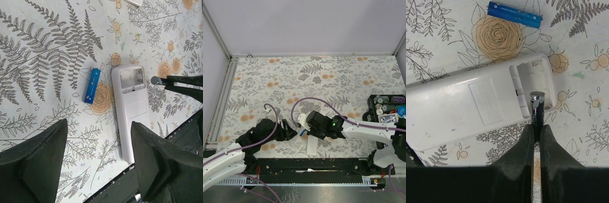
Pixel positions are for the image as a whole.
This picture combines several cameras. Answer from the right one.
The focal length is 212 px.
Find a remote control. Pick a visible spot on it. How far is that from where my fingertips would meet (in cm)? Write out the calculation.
Where the fingertips would meet: pixel (537, 128), depth ≈ 14.9 cm
Remote control: pixel (462, 107), depth ≈ 17.1 cm
Ahead = object depth - fingertip depth = 17.1 - 14.9 = 2.2 cm
Right of the fingertips ≈ -6.1 cm
Down from the fingertips ≈ -1.4 cm
Total distance = sqrt(ahead^2 + right^2 + down^2) = sqrt(2.2^2 + (-6.1)^2 + (-1.4)^2) = 6.6 cm
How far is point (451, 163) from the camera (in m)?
0.206
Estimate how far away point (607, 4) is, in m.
0.182
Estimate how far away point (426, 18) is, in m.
0.161
